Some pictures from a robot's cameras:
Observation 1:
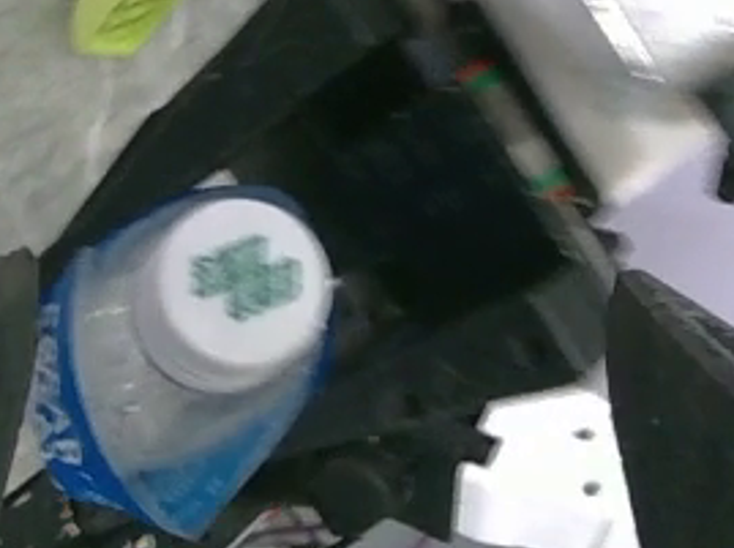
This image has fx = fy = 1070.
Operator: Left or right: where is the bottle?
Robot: Left
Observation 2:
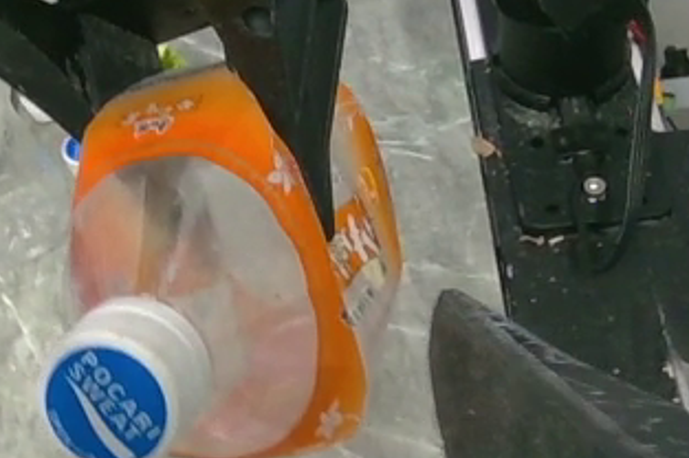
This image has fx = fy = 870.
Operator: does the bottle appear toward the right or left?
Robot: Left
